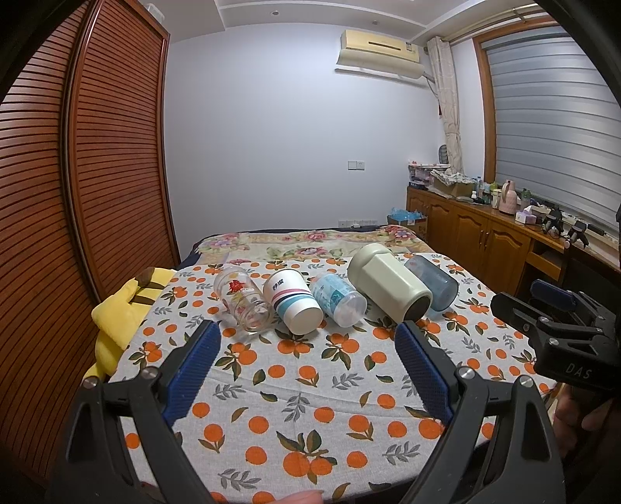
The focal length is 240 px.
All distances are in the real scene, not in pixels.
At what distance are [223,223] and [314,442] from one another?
2303 millimetres

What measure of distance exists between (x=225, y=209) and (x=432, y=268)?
7.052 ft

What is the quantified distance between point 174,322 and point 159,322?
0.030 metres

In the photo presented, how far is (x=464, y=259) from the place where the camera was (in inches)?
61.34

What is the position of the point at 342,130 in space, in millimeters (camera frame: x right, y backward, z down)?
(324, -2059, -1224)

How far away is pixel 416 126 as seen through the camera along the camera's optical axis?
6.909ft

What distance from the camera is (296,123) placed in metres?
1.977

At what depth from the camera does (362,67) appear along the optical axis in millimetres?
1768

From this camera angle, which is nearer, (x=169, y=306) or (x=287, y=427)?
(x=287, y=427)

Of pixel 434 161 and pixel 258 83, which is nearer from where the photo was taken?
pixel 258 83

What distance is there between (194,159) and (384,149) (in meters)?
1.882

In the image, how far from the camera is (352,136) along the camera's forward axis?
2090 mm

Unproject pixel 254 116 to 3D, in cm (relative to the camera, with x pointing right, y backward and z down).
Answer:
(-50.0, -189.1, -130.1)

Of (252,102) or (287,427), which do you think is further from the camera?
(252,102)

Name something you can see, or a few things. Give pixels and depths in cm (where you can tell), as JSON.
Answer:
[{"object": "clear blue-print cup", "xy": [338, 297]}, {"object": "orange-print cloth", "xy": [311, 392], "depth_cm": 23.6}, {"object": "large cream cup", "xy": [389, 287], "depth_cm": 33.0}, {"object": "yellow plush", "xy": [117, 314], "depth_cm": 42.1}, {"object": "blue-grey cup", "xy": [434, 282], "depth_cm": 35.4}, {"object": "slatted wooden wardrobe", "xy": [78, 194]}]

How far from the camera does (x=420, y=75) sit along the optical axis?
1.744 meters

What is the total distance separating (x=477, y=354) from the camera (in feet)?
0.852

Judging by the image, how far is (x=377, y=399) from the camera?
0.222 m
